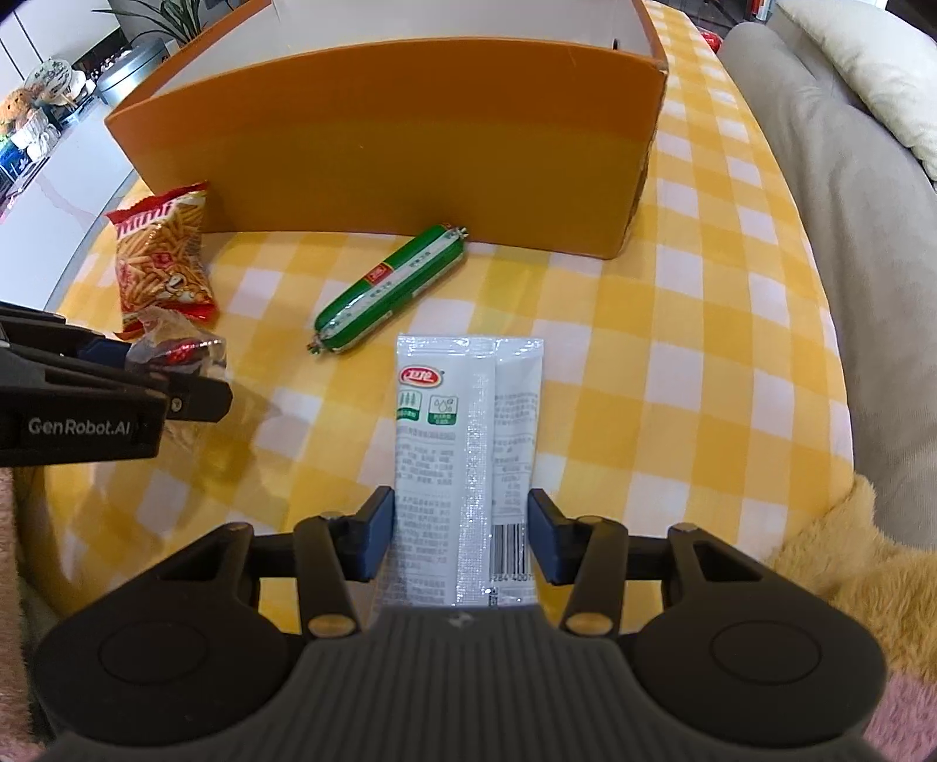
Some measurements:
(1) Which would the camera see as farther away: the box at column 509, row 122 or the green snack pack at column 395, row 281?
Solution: green snack pack
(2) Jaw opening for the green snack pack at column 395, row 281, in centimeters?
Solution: 2.4
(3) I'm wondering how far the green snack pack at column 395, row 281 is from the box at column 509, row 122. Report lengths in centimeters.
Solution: 8.8
